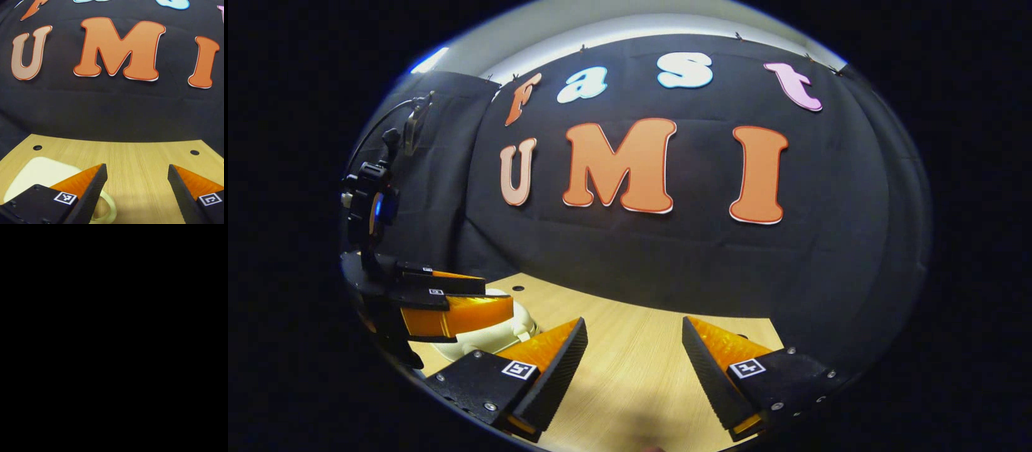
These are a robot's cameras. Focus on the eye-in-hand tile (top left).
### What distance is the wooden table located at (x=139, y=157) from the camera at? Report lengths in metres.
0.583

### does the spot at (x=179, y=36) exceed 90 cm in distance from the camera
No

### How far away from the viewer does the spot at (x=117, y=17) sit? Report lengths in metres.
0.414

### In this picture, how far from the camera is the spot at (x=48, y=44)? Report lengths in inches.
18.6

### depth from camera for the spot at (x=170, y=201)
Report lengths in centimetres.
30.2

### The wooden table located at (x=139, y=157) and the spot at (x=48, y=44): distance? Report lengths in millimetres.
756

